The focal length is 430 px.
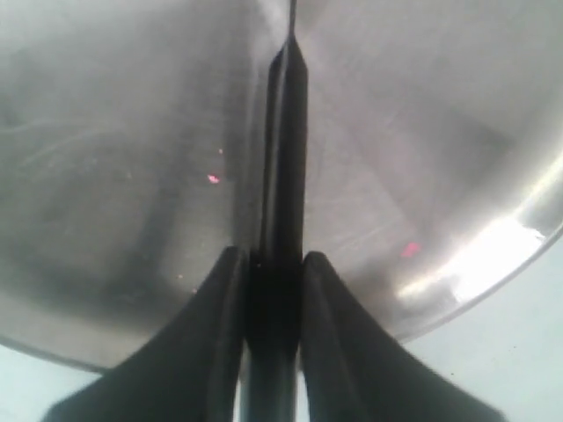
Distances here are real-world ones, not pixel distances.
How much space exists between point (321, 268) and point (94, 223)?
0.229 ft

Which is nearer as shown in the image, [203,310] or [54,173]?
[203,310]

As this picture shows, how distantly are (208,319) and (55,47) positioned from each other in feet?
0.27

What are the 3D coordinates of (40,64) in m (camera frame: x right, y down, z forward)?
(-0.063, -0.034, 0.116)

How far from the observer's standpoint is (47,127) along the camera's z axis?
4.76 inches

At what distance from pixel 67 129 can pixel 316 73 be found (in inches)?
2.86

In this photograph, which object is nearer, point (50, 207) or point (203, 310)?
point (203, 310)

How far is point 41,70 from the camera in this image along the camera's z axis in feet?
0.38

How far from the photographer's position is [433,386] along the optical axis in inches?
2.55

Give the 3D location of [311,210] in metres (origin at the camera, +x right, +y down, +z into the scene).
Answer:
(0.010, 0.006, 0.141)

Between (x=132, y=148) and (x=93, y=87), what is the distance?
0.063 feet

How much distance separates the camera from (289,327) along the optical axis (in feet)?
0.37

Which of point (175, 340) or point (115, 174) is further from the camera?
point (115, 174)

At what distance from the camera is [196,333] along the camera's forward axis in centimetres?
7.9

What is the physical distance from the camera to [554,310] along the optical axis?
163mm

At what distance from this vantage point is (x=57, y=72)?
4.61 inches

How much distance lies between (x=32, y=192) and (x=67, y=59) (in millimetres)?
39

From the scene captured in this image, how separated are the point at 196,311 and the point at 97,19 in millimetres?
81

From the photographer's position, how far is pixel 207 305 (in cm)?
9.0

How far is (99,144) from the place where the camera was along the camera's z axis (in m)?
0.12

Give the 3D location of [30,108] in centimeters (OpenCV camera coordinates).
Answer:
(-6.8, -2.2, 11.9)
